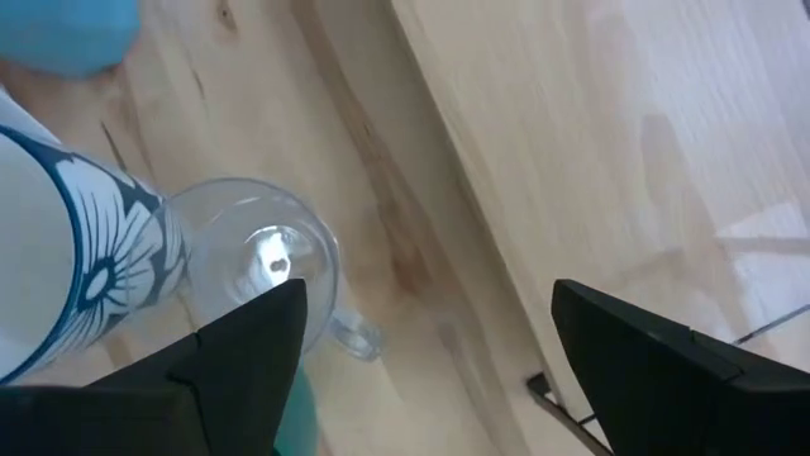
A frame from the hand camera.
What would it take, sideways and vertically, for the arm to point at the flowered mug near <77, 253>? No need to be exact. Spell it out.
Four inches to the left, then zero inches up.
